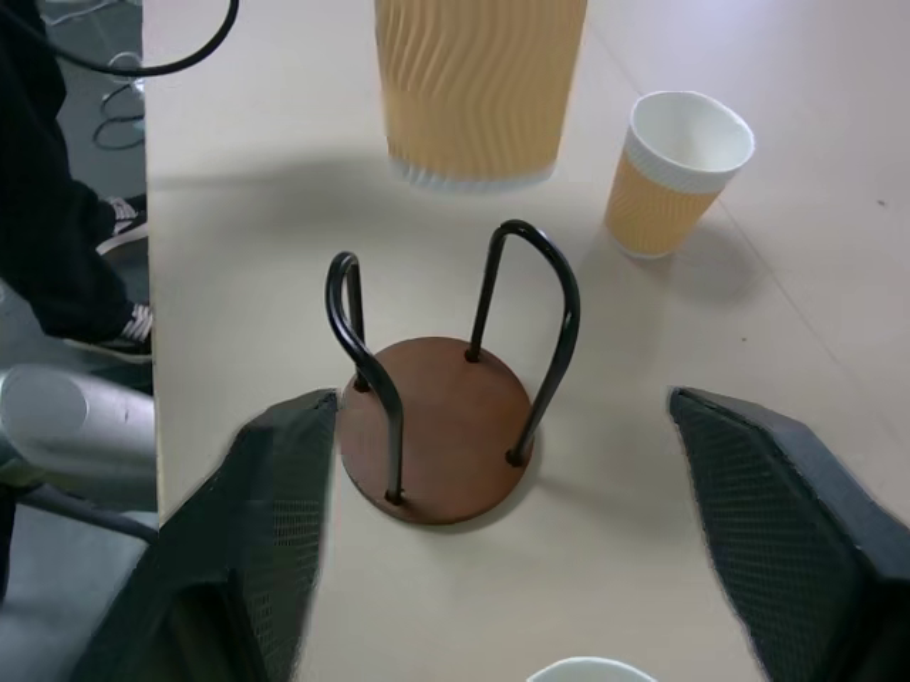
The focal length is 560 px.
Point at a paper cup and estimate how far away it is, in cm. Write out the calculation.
Pixel: (687, 148)
Opposite edges: (625, 138), (709, 205)
Apparent span = sqrt((709 - 625)**2 + (205 - 138)**2) = 107 px
True span ~ 6.4 cm
Depth = focal length * true span / apparent span = 560 * 6.4 / 107 = 33.5 cm
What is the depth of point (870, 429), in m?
0.323
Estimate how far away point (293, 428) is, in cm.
8.1
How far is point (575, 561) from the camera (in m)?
0.270
